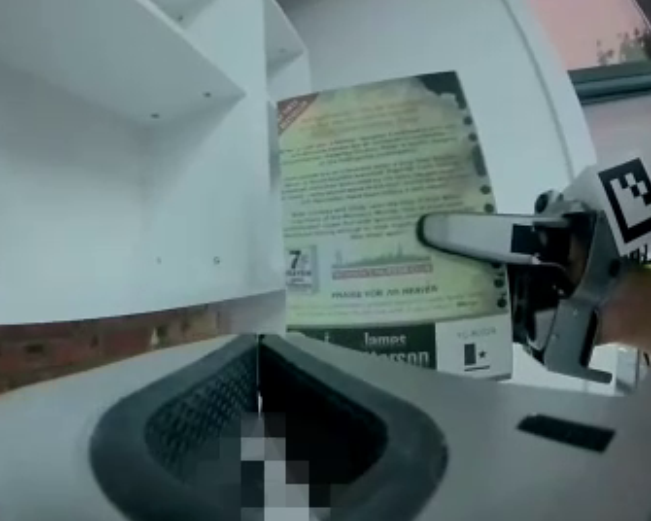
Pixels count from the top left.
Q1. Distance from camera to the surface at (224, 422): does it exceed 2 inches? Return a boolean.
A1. True

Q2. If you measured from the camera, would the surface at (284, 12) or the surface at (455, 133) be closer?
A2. The surface at (455, 133)

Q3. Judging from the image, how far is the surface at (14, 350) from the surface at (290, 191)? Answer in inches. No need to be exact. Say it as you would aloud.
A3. Nineteen inches

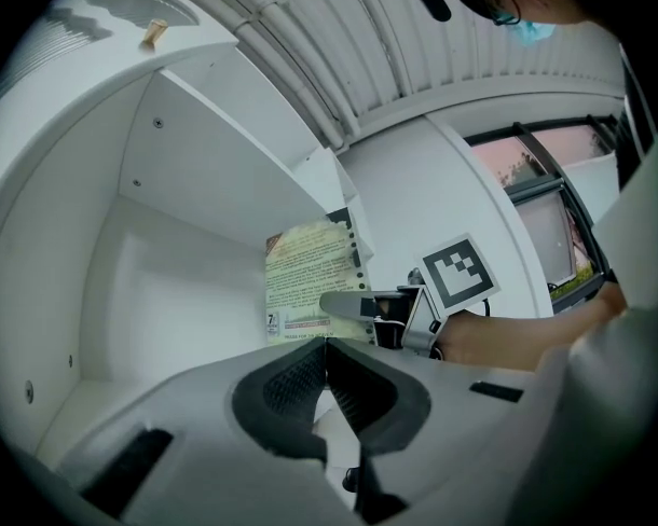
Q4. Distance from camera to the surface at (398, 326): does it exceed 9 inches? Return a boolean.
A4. False

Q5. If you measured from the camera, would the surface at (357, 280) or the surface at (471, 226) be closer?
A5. The surface at (357, 280)

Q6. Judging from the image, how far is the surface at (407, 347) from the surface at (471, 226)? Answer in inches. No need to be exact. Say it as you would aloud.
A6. Thirty-eight inches

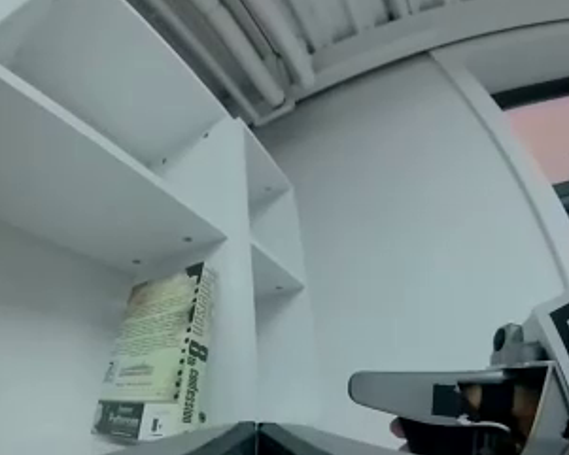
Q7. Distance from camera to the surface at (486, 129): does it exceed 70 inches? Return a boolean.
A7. False

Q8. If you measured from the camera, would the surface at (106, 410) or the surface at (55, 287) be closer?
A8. The surface at (106, 410)

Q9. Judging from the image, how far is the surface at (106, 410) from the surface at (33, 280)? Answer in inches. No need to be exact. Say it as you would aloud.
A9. Nine inches

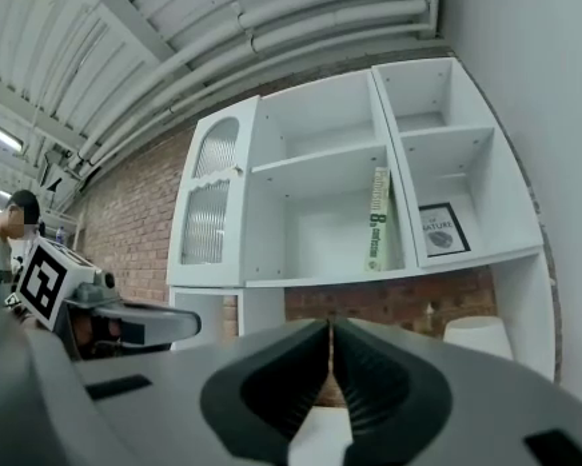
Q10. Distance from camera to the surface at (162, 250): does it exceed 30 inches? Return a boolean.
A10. True

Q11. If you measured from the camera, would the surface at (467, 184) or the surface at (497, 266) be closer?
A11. The surface at (497, 266)

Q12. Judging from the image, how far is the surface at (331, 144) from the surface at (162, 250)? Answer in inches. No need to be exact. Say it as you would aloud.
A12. Forty-five inches

